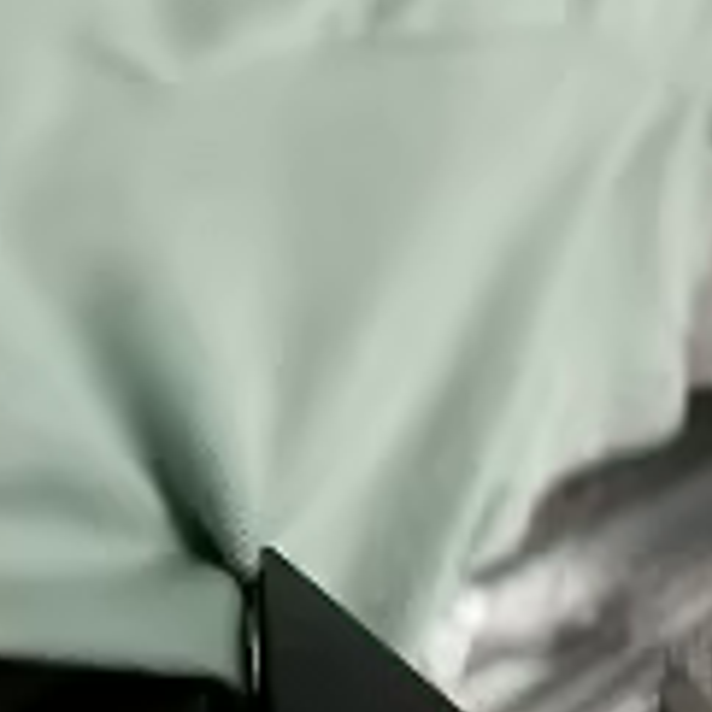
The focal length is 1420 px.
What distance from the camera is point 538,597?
39.1 cm

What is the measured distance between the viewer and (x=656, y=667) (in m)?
0.480

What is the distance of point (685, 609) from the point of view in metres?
0.500

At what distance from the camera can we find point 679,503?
43.6cm
